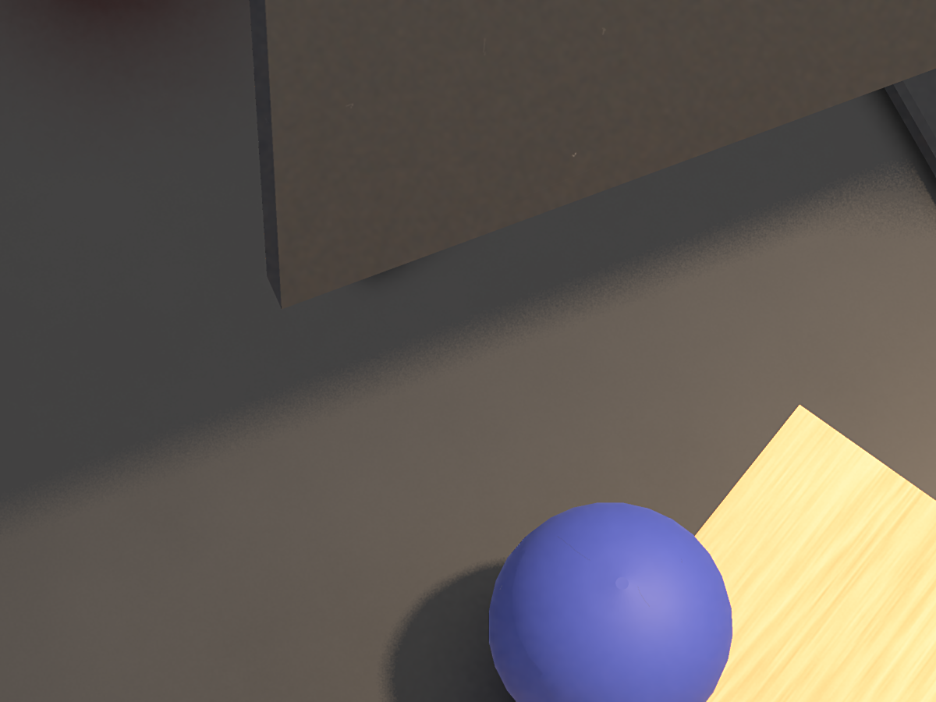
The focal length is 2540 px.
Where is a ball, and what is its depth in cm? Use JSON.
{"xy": [610, 611], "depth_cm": 56.4}
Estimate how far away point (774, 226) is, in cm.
67.0
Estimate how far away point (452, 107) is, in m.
0.469
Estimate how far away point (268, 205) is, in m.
0.482
